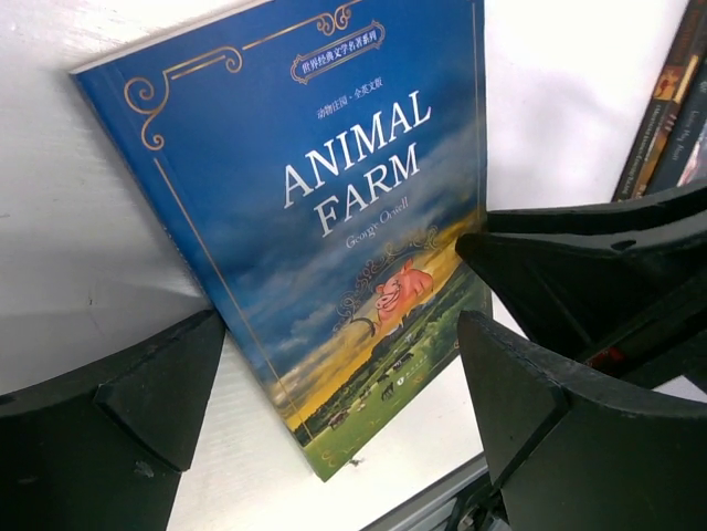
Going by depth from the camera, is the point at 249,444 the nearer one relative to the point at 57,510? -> no
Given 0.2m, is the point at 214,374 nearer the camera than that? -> yes
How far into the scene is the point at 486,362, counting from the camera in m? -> 0.12
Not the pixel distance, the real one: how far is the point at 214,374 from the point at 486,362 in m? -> 0.09
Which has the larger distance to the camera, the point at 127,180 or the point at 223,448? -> point at 223,448
